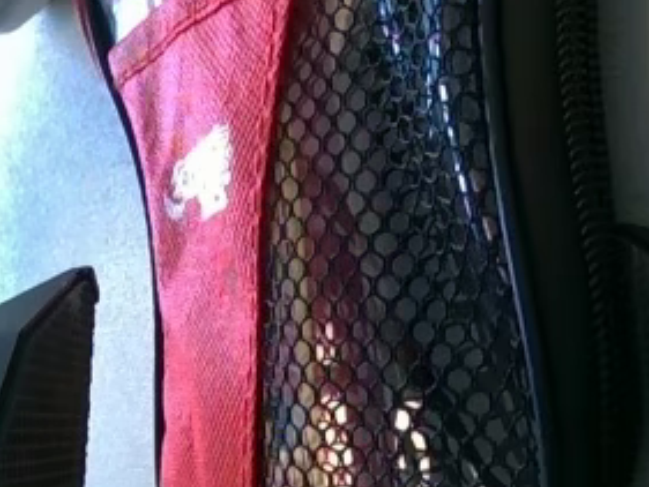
[request] How far does the camera sit from the spot at column 236, row 349?
[reply] Close to 17.6 centimetres.
[request] What's the straight distance from the spot at column 580, row 199 over to the spot at column 241, row 176?
[reply] Straight line: 6.7 centimetres.
[request] Give me the depth of the spot at column 241, row 176.
[reply] Estimated at 17.1 centimetres.
[request] What's the additional depth of the spot at column 271, row 363 compared with the spot at column 580, row 199?
[reply] Around 3.7 centimetres, I think.
[request] Please report the distance between the lens and the spot at column 433, row 340.
[reply] Depth: 13.8 centimetres.
[request] Tell me the distance from the viewpoint to the spot at column 303, row 234.
[reply] 15.8 centimetres or so.
[request] Report the depth value at the spot at column 615, row 169.
[reply] It's roughly 13.9 centimetres from the lens.
